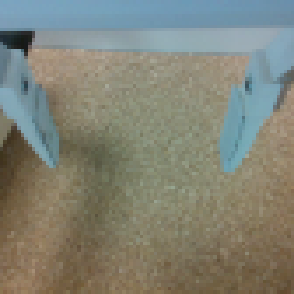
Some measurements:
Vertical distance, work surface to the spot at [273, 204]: 0.0 cm
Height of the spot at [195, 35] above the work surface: 1.8 cm
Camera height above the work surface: 30.4 cm
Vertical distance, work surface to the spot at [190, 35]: 1.8 cm
